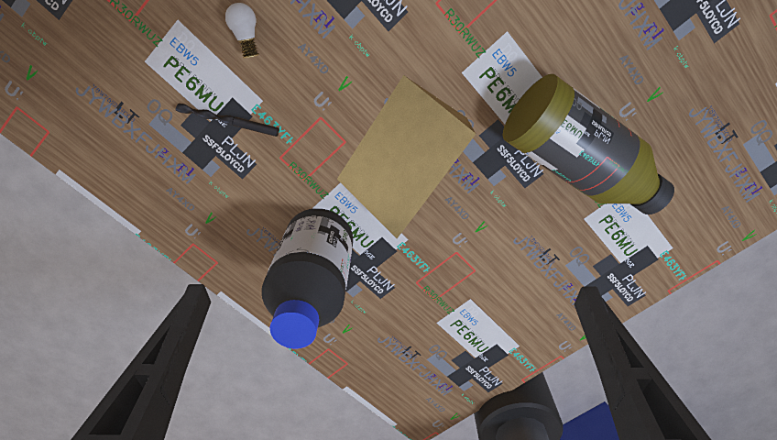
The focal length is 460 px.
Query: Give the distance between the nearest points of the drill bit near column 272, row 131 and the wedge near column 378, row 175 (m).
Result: 0.058
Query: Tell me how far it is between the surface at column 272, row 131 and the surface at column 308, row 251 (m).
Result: 0.100
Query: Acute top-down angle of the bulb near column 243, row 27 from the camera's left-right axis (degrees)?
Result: 81
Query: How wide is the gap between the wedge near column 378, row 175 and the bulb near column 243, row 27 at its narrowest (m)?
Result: 0.096
